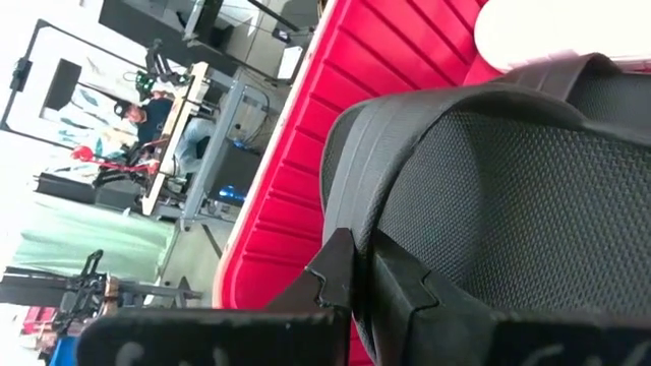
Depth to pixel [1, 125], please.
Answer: 255 cm
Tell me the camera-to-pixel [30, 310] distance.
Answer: 338 cm
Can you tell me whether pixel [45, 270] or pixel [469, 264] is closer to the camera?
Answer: pixel [469, 264]
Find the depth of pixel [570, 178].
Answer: 12 cm
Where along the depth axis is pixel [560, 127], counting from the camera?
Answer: 12 cm
